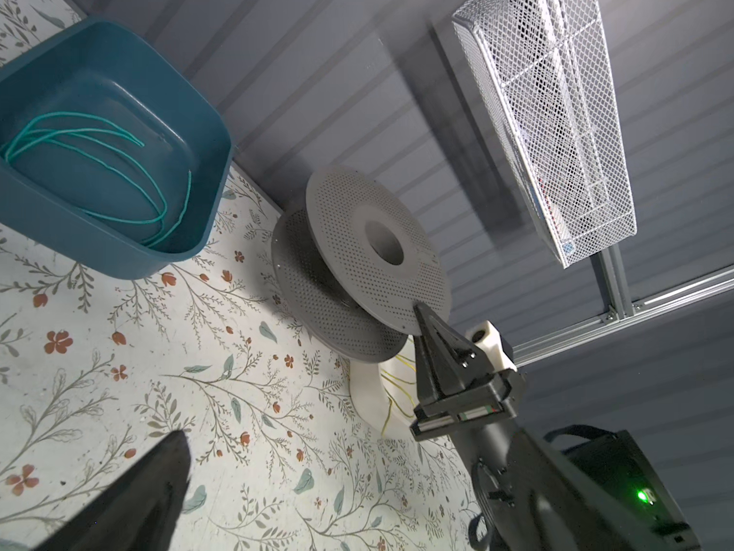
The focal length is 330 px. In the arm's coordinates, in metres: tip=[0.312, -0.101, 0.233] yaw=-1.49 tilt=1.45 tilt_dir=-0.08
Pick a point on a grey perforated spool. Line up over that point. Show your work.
Grey perforated spool: pixel (359, 219)
Where the gripper would land: below the image
Error right in the image ≈ 0.072 m
Error up in the image ≈ 0.248 m
Image right, in the arm's axes = (cos(yaw), sin(yaw)) = (cos(-1.49), sin(-1.49)) = (0.081, -0.997)
Image up, in the arm's axes = (-sin(yaw), cos(yaw)) = (0.997, 0.081)
Move = error right × image right + error up × image up = 0.072 × (0.081, -0.997) + 0.248 × (0.997, 0.081) = (0.253, -0.052) m
New position = tip + move = (0.312, -0.101) + (0.253, -0.052) = (0.565, -0.153) m
Distance to move = √(0.253² + (-0.052)²) = 0.258 m
Lined up already (within 0.02 m)? 0.258 ≥ 0.02, so no
